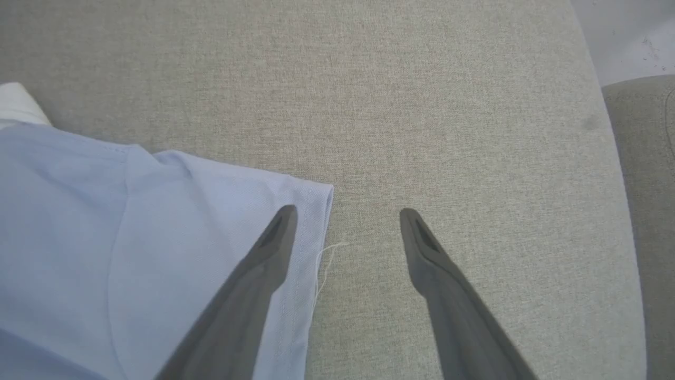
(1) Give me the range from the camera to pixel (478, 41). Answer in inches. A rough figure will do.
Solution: 8 in
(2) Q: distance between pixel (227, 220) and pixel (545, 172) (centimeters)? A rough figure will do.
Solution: 23 cm
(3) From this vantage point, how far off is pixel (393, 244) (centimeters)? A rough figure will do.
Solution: 17 cm
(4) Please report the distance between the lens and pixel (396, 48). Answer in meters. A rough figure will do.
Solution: 0.19 m
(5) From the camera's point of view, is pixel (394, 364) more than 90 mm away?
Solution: yes
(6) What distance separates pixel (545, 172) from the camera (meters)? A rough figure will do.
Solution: 0.20 m
